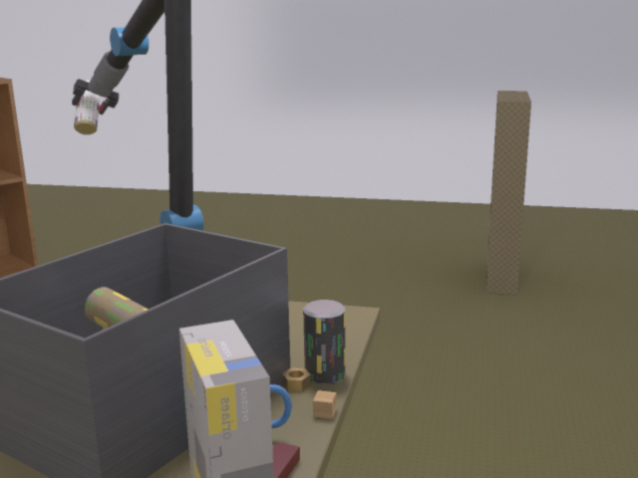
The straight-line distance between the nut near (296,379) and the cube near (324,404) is 0.09 m.
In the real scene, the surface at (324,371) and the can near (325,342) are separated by 0.05 m, point to point.
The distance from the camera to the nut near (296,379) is 1.10 m.
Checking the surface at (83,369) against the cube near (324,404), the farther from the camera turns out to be the cube near (324,404).
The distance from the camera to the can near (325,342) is 1.10 m.
